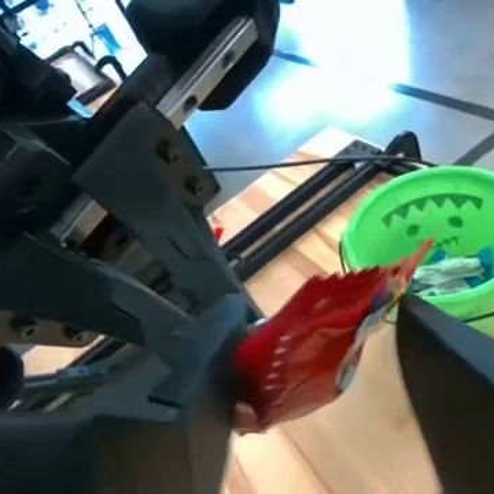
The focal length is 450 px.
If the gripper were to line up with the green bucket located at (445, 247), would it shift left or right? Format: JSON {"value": "right"}
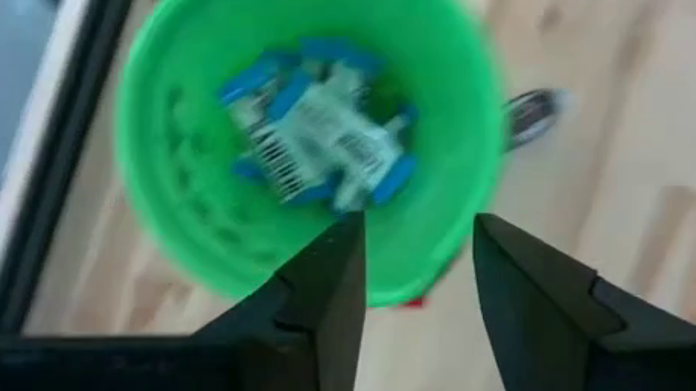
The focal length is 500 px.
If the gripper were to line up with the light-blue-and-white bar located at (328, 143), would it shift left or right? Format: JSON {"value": "left"}
